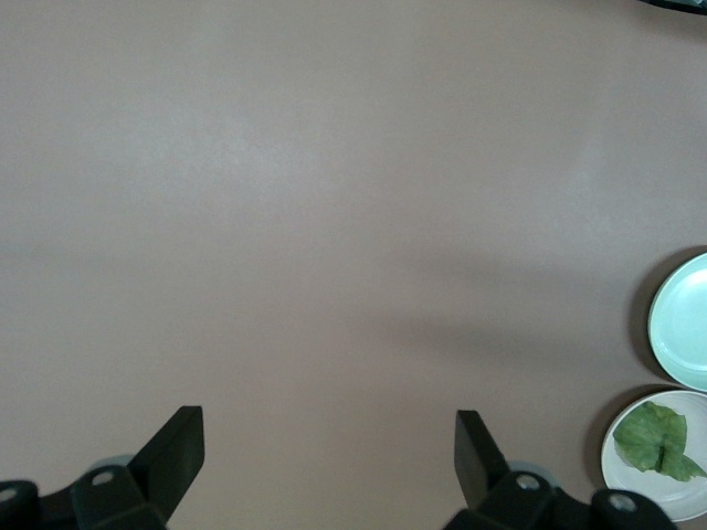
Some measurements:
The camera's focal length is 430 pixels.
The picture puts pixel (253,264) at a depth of 58.5 cm.
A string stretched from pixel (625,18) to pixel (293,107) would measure 43.6 cm.
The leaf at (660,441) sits 59.1 cm from the camera.
